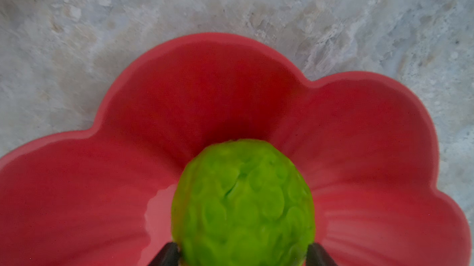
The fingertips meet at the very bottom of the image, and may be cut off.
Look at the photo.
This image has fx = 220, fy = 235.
how far sideways is the bumpy green citrus near (243,222) from the tool tip
In mm, please. Just the number. Count left as positive. 2
How far past the fingertips, in the pointing direction, is the red plate near (43,205)? In mm, please. Just the number. 12
In the gripper's frame of reference, is the red plate near (43,205) up or down from the jaws' axis, and how much? In mm, please. Just the number. Use signs: + is up. 14
In the gripper's own coordinates, how far up or down is the bumpy green citrus near (243,222) from its approach axis? In mm, please. Just the number. Count up as positive. 16
Is the red plate near (43,205) to the gripper's left or to its right? left
Camera-to-bumpy green citrus near (243,222) range? In mm, please. Just the number. 90
